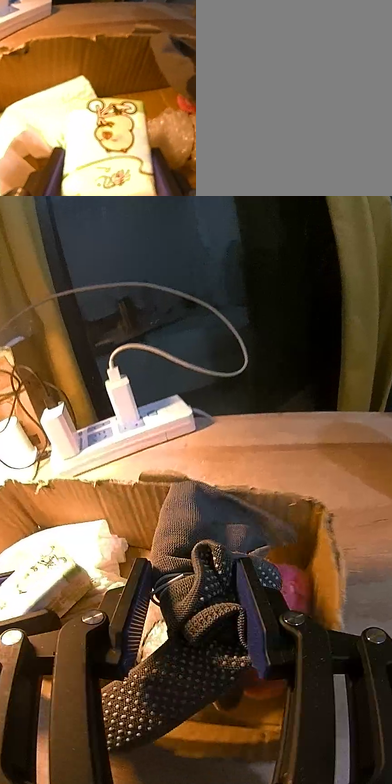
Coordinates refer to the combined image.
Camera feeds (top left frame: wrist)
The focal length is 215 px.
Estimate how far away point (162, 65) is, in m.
0.17
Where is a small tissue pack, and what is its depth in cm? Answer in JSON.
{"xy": [110, 154], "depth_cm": 10.5}
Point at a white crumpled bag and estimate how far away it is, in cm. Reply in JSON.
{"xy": [36, 116], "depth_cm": 14.2}
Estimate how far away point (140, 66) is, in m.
0.20
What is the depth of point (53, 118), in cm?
14.4
